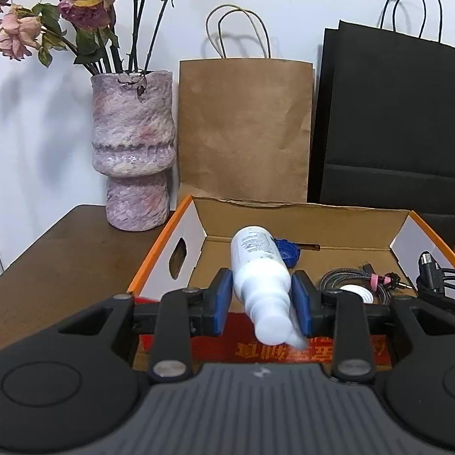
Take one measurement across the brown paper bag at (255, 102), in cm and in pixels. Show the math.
Physical size ≈ 20.4 cm
Edge pixels: (178, 98), (311, 106)
Size in the image = √((311 − 178)² + (106 − 98)²) = 133 px
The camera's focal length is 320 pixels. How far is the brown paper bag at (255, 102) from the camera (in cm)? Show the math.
Distance = focal length × physical size ÷ size in the image = 320 × 20.4 ÷ 133 = 49.1 cm
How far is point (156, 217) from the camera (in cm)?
47.7
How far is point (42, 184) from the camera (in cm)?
55.5
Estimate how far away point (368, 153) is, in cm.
42.1
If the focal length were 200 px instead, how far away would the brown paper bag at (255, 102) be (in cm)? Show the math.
Distance = focal length × physical size ÷ size in the image = 200 × 20.4 ÷ 133 = 30.7 cm
